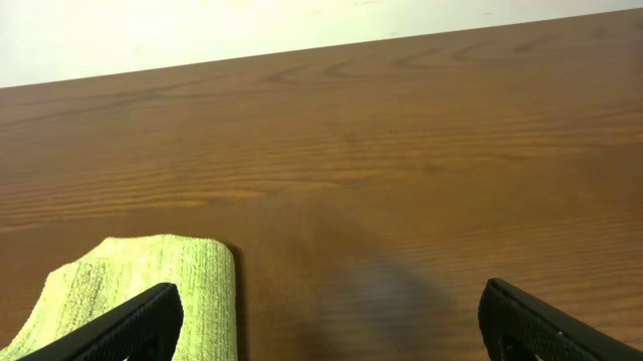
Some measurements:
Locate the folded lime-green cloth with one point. (151, 276)
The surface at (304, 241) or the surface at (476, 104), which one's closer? the surface at (304, 241)
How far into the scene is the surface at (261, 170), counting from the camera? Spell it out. three hundred fifty-one millimetres
